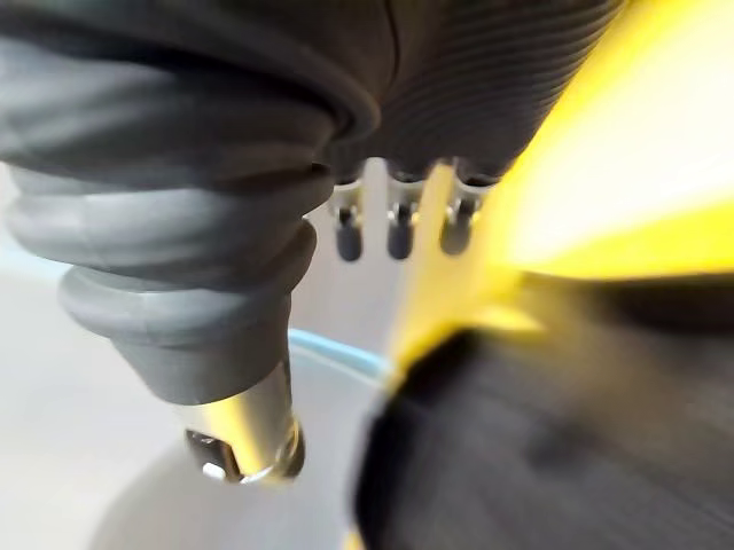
Of the spot at pixel [78, 169] and the spot at pixel [603, 274], the camera is farther from the spot at pixel [603, 274].
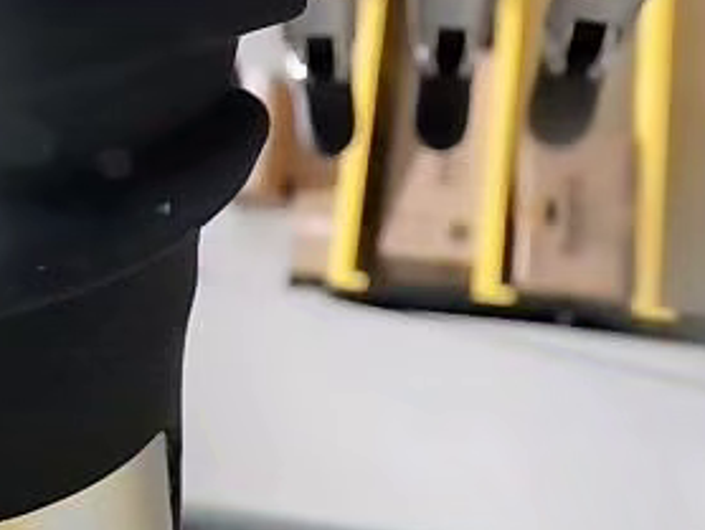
Of the spot at pixel [576, 102] and the spot at pixel [201, 3], the camera is farther from the spot at pixel [576, 102].
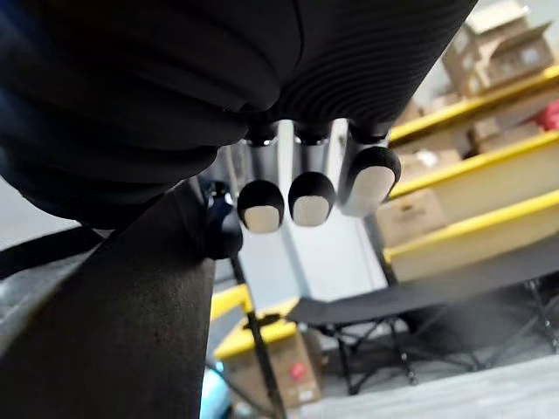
Of the spot at pixel [85, 152] and the spot at pixel [179, 350], the camera is farther from the spot at pixel [179, 350].
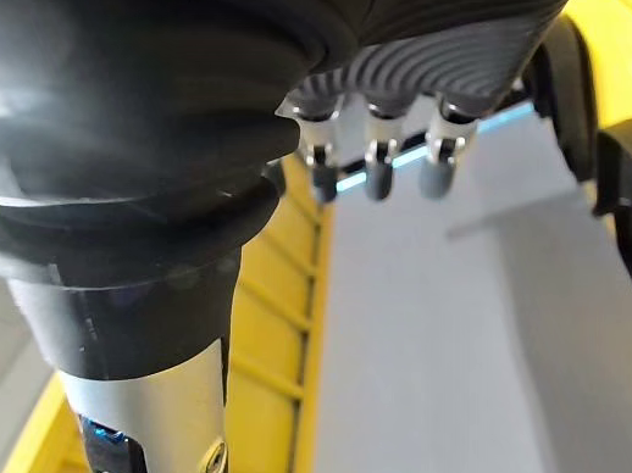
Of the spot at pixel [83, 60] and the spot at pixel [197, 419], the camera is farther from the spot at pixel [197, 419].
